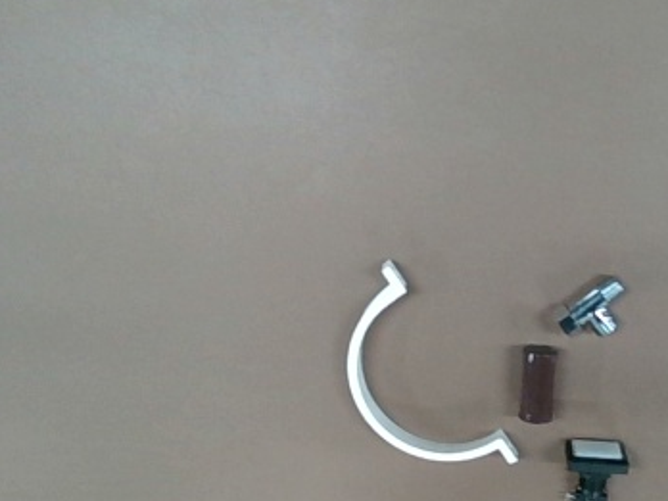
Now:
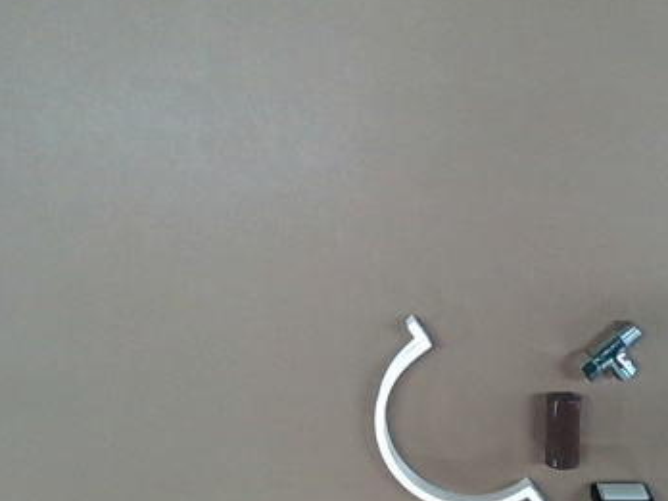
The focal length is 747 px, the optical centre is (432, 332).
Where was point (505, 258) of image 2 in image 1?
[486, 204]
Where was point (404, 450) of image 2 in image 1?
[378, 395]
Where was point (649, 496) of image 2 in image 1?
[624, 455]
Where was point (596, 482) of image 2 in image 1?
[570, 438]
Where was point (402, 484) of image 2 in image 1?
[374, 429]
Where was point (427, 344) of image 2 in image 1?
[402, 290]
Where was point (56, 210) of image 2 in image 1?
[40, 139]
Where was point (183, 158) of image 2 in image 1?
[163, 90]
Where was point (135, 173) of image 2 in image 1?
[116, 104]
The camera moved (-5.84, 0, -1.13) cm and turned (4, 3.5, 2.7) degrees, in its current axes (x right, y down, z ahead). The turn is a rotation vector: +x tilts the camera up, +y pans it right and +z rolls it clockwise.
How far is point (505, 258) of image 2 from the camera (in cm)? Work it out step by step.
Match in image 1: (486, 204)
Lens distortion: small
With the camera's turn undone = (486, 204) rotated by (-4, -3.5, -2.7) degrees = (435, 256)
Disparity in x = 435 - 505 = -70 px
Pixels from centre = 435 - 432 = 3 px
Depth = (focal length · move right - pixels from centre · move ahead) / disparity = (747 · (-5.84) - 3 · (-1.13)) / (-70) = (-4362.48 - (-3.39)) / (-70) = -4359.09 / (-70) = 62.3 cm
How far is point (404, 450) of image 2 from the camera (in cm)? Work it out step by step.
Match in image 1: (378, 395)
Lens distortion: small
With the camera's turn undone = (378, 395) rotated by (-4, -3.5, -2.7) degrees = (336, 452)
Disparity in x = 336 - 404 = -68 px
Pixels from centre = 336 - 432 = -96 px
Depth = (focal length · move right - pixels from centre · move ahead) / disparity = (747 · (-5.84) - (-96) · (-1.13)) / (-68) = (-4362.48 - 108.48) / (-68) = -4470.96 / (-68) = 65.7 cm
